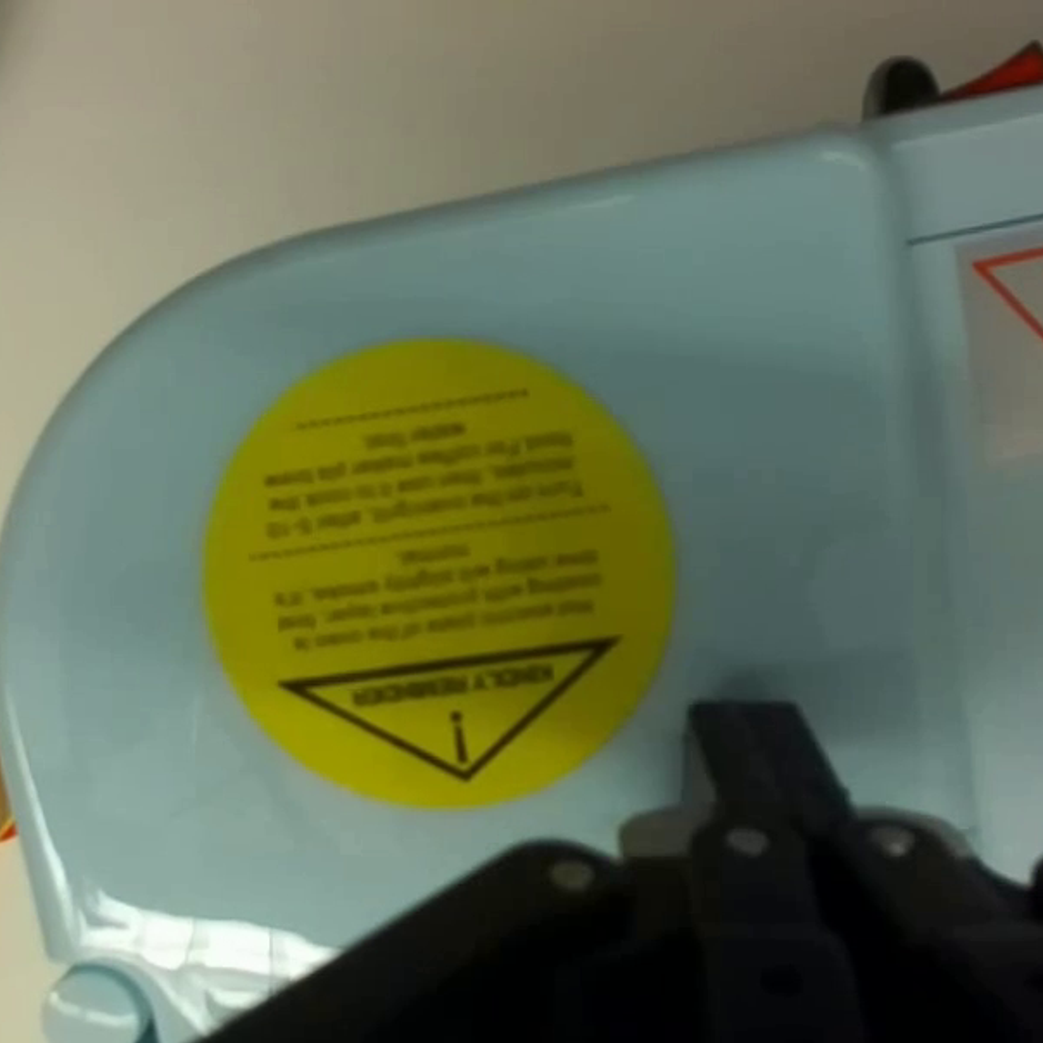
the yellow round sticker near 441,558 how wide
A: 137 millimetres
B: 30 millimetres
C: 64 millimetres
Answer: C
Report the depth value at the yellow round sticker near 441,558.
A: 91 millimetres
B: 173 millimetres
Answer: B
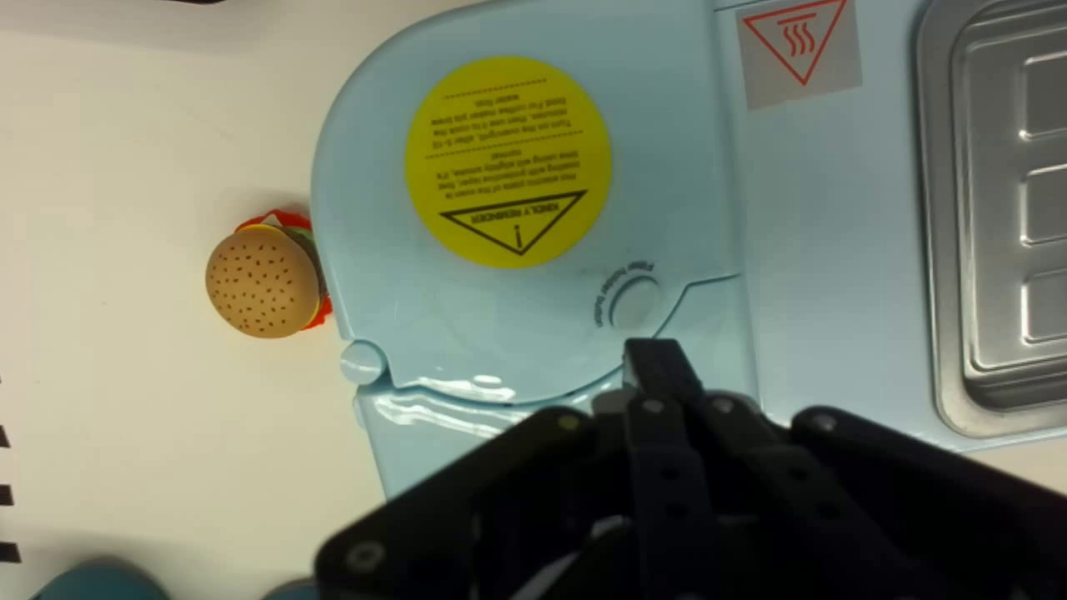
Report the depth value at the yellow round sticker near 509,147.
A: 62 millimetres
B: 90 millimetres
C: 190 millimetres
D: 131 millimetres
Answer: C
